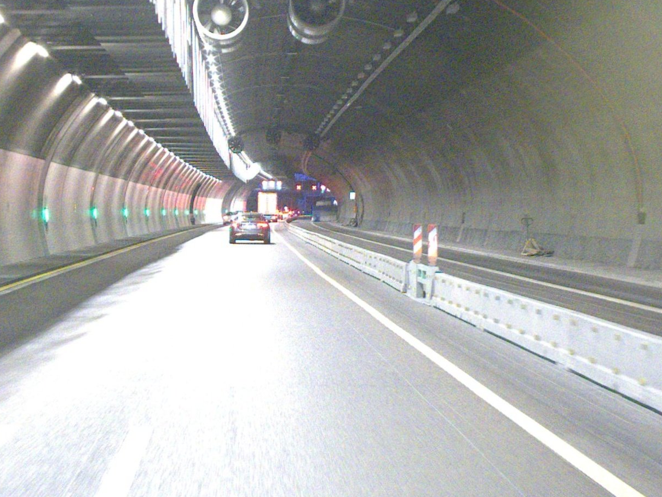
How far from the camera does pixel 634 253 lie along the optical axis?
51429 mm

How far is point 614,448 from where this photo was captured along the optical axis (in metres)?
12.2

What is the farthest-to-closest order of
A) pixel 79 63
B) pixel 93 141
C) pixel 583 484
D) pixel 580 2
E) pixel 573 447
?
pixel 93 141 > pixel 79 63 > pixel 580 2 > pixel 573 447 > pixel 583 484

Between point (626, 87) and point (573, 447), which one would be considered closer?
point (573, 447)

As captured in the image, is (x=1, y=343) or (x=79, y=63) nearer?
(x=1, y=343)

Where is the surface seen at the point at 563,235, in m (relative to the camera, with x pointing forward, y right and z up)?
(64.20, 7.91, 0.42)

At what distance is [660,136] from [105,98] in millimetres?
19710

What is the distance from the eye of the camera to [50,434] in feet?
41.1

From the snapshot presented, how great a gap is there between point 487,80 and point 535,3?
1916cm

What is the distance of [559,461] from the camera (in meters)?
11.4

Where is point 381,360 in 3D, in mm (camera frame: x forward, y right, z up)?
(18792, 508, -1107)

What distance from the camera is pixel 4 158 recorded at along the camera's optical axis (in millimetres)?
45726

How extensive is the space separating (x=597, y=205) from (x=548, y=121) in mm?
5097

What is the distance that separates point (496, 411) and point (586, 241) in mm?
45328

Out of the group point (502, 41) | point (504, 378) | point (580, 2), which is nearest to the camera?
point (504, 378)

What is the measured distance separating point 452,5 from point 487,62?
9.29 metres

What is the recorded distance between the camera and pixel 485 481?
34.6ft

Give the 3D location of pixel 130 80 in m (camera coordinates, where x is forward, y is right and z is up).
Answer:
(54.90, -5.88, 4.90)

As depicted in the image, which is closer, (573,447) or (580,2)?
(573,447)

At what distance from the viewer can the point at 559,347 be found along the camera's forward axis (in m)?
19.3

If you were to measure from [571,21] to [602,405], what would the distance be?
110 ft

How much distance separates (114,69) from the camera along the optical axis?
50368mm

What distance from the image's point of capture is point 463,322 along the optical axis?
25178mm
